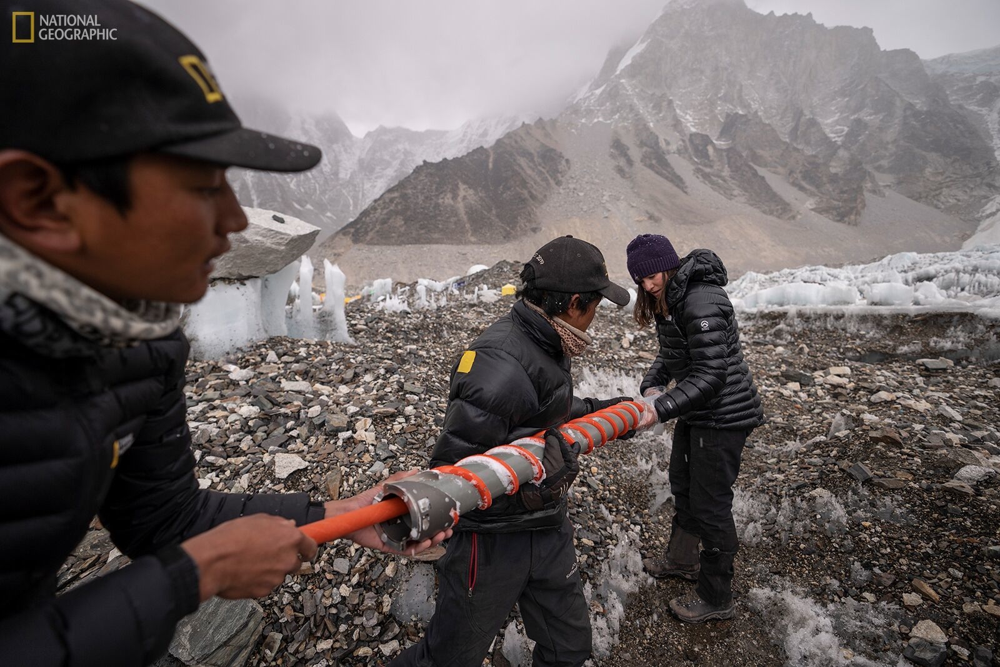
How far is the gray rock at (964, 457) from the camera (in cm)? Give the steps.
Opposite edges: (947, 456), (982, 458)
True size ≈ 34.5 cm
Size in the image = sqrt((982 - 947)^2 + (458 - 456)^2) = 35 px
Focal length ≈ 420 px
Distance = focal length * true size / size in the image = 420 * 34.5 / 35 = 414.0 cm
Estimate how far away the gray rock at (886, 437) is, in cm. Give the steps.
Opposite edges: (868, 433), (902, 441)
True size ≈ 37.2 cm
Size in the image = sqrt((902 - 868)^2 + (441 - 433)^2) = 35 px
Distance = focal length * true size / size in the image = 420 * 37.2 / 35 = 446.4 cm
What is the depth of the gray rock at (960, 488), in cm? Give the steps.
Opposite edges: (940, 486), (976, 493)
True size ≈ 32.0 cm
Size in the image = sqrt((976 - 940)^2 + (493 - 486)^2) = 37 px
Distance = focal length * true size / size in the image = 420 * 32.0 / 37 = 363.2 cm
